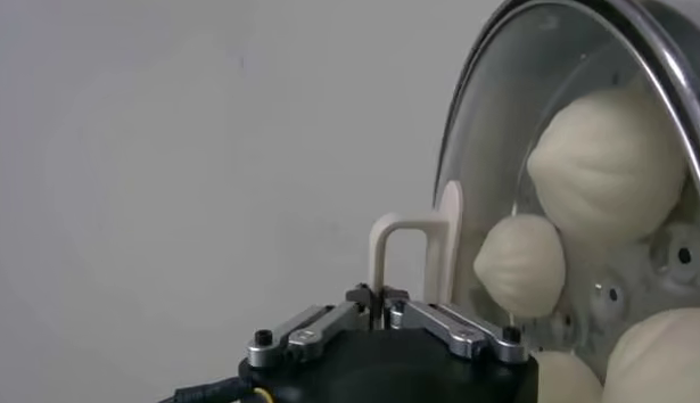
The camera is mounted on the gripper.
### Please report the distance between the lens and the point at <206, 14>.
Depth: 50.6cm.

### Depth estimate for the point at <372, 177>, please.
The depth is 53.5cm.

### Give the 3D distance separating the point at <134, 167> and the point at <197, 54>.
Roughly 18.7cm in a straight line.

